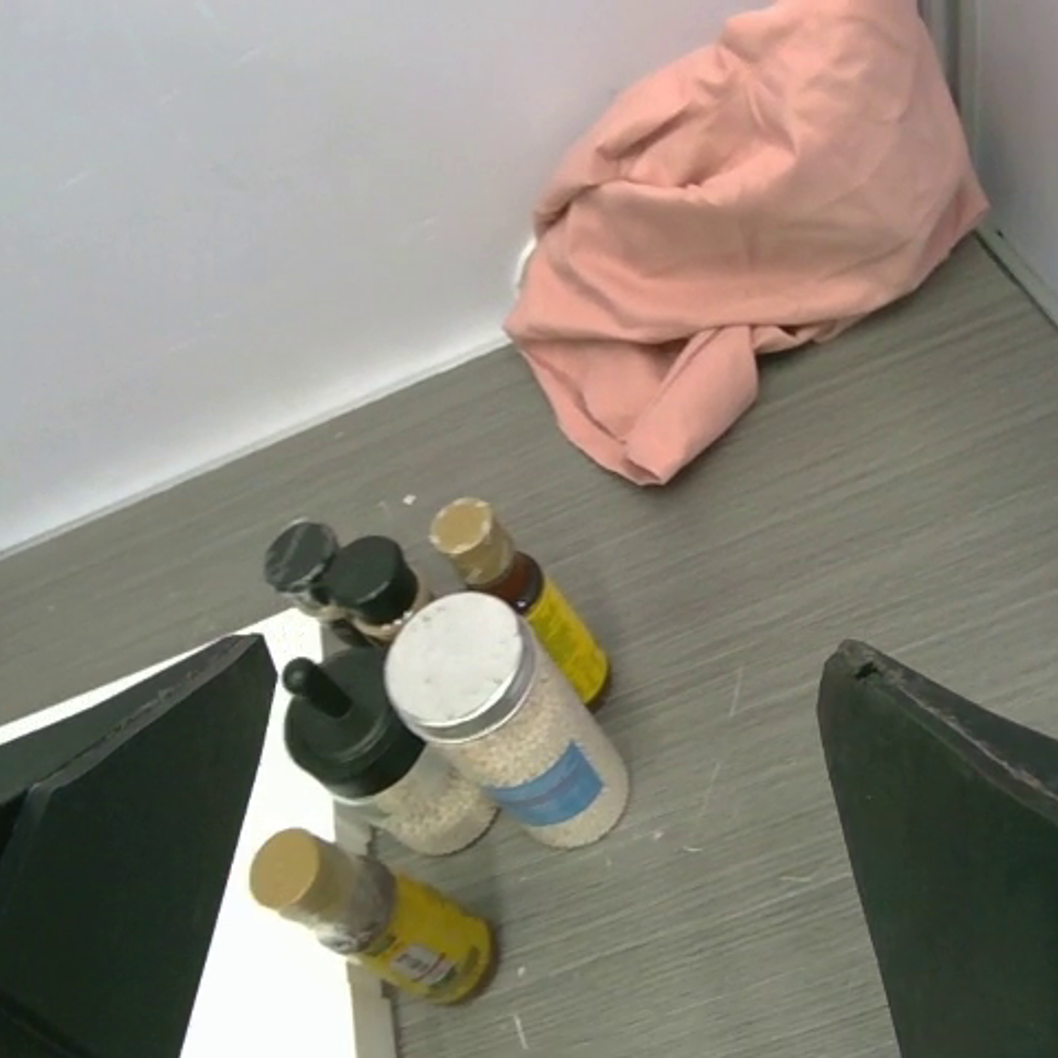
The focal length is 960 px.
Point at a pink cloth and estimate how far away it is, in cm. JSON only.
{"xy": [763, 197], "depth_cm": 47.8}
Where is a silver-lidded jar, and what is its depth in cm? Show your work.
Location: (479, 688)
Edge pixels: (457, 763), (566, 681)
Size in pixels = sqrt((566 - 457)^2 + (763 - 681)^2) = 136 px
True size: about 5.3 cm
Distance = focal length * true size / size in pixels = 960 * 5.3 / 136 = 37.4 cm
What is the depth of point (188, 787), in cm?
11.8
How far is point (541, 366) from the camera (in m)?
0.63
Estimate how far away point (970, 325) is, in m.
0.55
